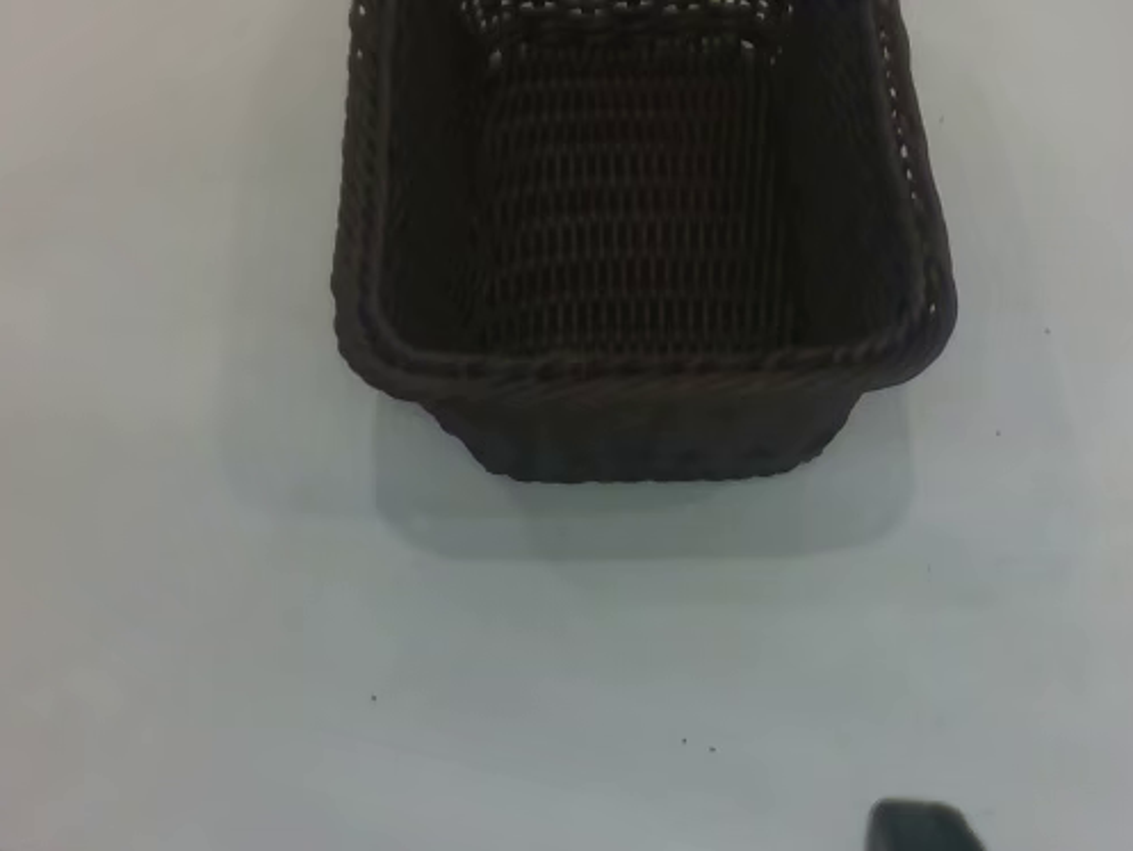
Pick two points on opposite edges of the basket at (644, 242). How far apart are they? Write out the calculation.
Physical span ≈ 19.1 cm
Edge pixels: (338, 239), (944, 239)
Span in the image = 944 − 338 = 606 px
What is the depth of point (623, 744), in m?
0.460
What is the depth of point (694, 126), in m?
0.603
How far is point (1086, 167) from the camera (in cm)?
60.2
